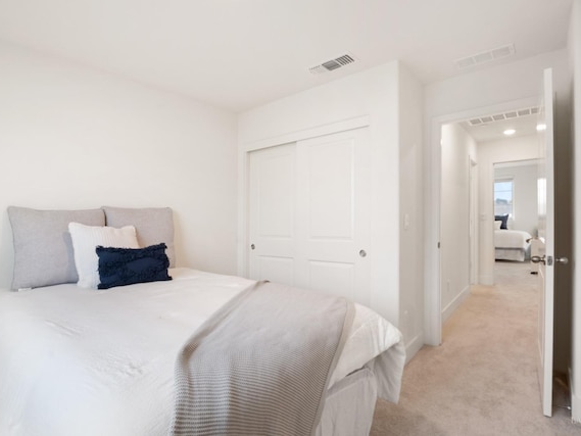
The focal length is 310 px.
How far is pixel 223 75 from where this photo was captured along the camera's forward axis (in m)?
2.67

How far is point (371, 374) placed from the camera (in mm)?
1477

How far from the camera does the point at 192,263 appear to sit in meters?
3.17

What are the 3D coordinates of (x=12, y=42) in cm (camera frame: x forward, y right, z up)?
(209, -191, 121)

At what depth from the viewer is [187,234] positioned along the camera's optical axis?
10.2 feet

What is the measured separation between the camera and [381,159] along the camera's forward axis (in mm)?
2509

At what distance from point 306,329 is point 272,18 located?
5.96 ft

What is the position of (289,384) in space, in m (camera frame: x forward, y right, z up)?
(1.01, 0.00, -0.54)

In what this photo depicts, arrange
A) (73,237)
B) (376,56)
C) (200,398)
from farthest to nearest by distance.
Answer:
(376,56) → (73,237) → (200,398)

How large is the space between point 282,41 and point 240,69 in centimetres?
55

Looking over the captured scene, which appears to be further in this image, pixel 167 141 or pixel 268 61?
pixel 167 141

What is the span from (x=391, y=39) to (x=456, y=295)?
3.36 metres

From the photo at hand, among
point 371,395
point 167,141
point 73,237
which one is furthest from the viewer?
point 167,141

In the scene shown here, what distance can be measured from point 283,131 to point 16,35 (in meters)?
2.13

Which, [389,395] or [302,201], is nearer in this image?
[389,395]

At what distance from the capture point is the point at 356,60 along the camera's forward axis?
2.45 metres

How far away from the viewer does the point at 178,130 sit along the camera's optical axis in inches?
120

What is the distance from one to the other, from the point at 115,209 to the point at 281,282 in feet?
5.63

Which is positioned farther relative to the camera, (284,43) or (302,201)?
(302,201)

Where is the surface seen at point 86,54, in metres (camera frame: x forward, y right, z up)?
(2.28, -1.52, 1.22)

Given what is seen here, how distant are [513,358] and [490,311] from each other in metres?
1.41

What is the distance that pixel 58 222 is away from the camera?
2.08m

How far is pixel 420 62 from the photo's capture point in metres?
2.52
